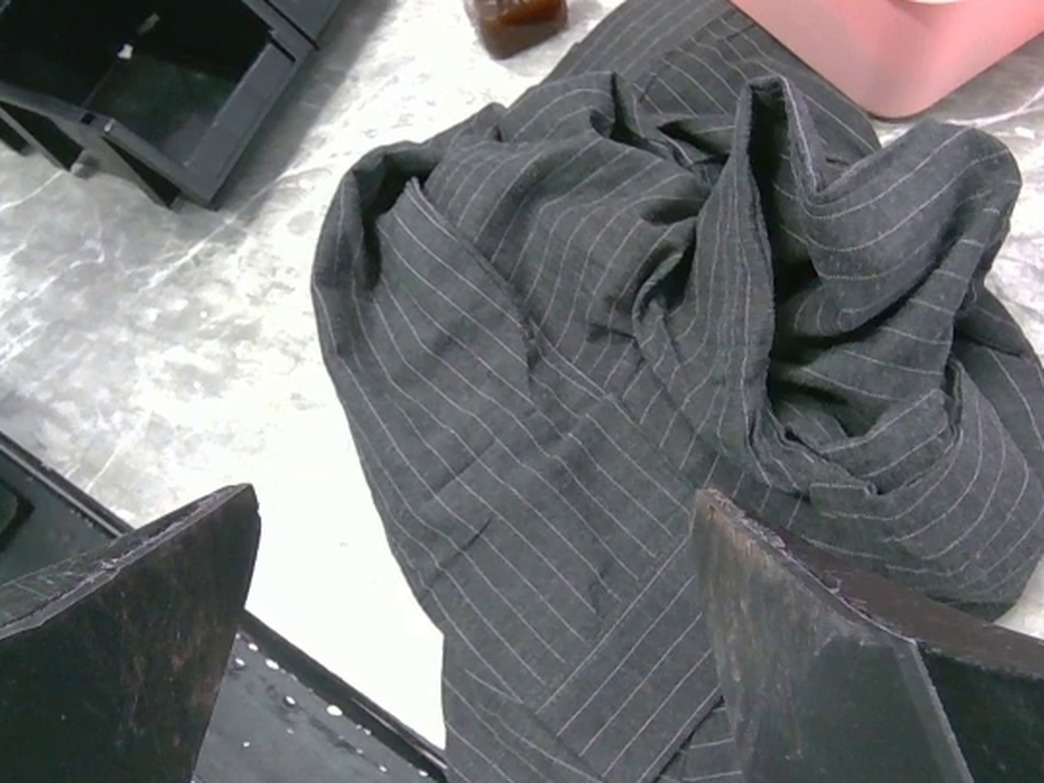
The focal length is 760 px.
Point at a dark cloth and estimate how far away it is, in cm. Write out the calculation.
Pixel: (675, 341)
Edges: (385, 530), (1018, 325)
Size in pixels = sqrt((1018 - 385)**2 + (530 - 325)**2) = 665 px
Real size ~ 27.7 cm
Distance = focal length * real size / size in pixels = 760 * 27.7 / 665 = 31.7 cm
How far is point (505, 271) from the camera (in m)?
0.355
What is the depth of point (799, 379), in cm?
27.8
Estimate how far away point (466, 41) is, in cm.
46.9
